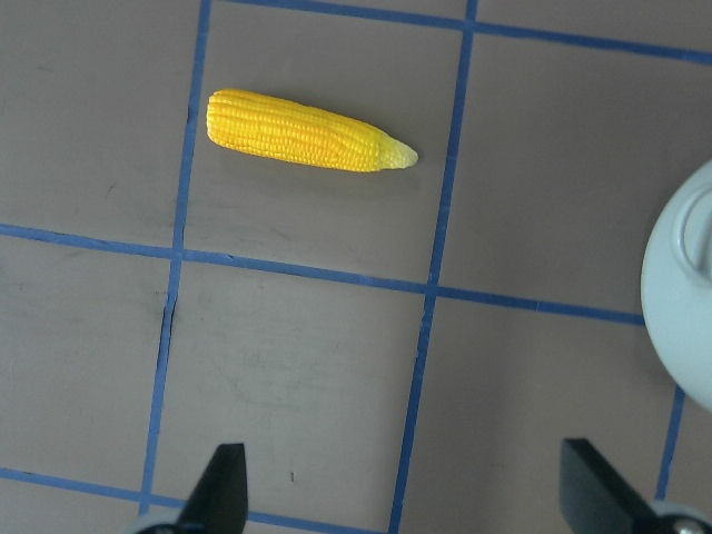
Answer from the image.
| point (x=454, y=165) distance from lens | 47.1 cm |
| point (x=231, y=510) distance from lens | 13.0 cm |
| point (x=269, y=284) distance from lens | 48.3 cm |
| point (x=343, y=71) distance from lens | 47.1 cm |
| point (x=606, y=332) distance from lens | 47.3 cm |
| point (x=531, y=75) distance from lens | 46.4 cm |
